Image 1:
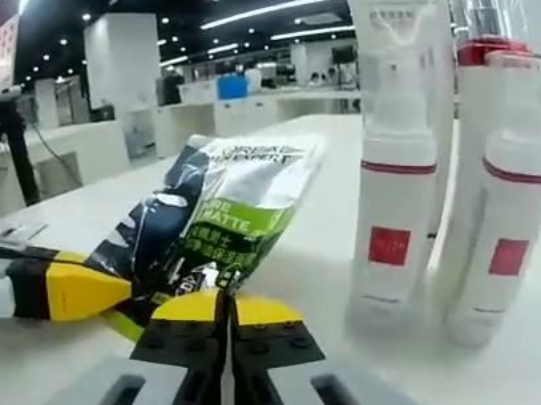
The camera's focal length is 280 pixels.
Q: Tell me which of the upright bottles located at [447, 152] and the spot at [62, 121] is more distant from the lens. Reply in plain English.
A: Comparing the spot at [62, 121] and the upright bottles located at [447, 152], the more distant object is the spot at [62, 121].
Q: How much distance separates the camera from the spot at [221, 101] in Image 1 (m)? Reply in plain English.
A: In camera coordinates, the spot at [221, 101] in Image 1 has a depth of 2.69 m.
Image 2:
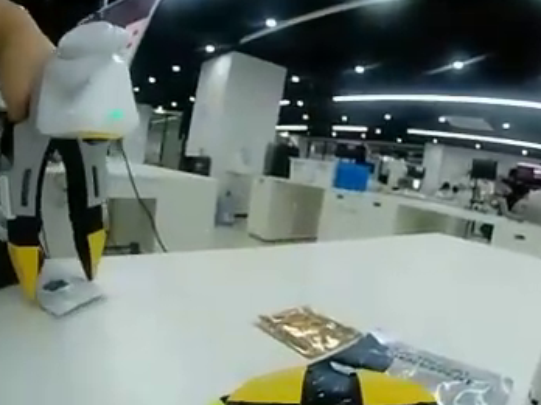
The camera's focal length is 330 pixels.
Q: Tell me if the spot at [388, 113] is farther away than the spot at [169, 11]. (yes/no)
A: yes
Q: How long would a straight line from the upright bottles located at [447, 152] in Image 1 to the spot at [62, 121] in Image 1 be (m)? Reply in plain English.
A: In the real scene, the upright bottles located at [447, 152] in Image 1 and the spot at [62, 121] in Image 1 are separated by 5.57 m, point to point.
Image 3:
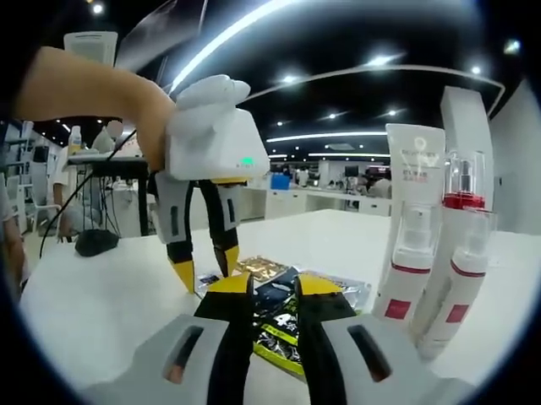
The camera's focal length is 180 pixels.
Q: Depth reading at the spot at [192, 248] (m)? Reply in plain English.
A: The camera is separated from the spot at [192, 248] by 0.15 m.
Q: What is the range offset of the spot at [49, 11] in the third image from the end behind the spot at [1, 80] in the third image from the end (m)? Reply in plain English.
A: How much farther the spot at [49, 11] in the third image from the end is than the spot at [1, 80] in the third image from the end from the camera: 2.14 m.
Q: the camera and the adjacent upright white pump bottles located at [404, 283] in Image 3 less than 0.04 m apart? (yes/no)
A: no
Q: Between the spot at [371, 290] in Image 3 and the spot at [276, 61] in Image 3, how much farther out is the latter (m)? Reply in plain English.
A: The distance from the camera to the spot at [276, 61] in Image 3 exceeds that to the spot at [371, 290] in Image 3 by 1.97 m.
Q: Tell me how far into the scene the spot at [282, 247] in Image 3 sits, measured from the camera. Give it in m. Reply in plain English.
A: The spot at [282, 247] in Image 3 appears at a camera distance of 0.36 m.
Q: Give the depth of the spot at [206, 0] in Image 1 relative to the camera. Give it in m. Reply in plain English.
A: Looking through the camera, the spot at [206, 0] in Image 1 is about 3.81 m away.
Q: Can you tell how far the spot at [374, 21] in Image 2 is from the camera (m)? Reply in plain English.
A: In camera coordinates, the spot at [374, 21] in Image 2 has a depth of 3.20 m.
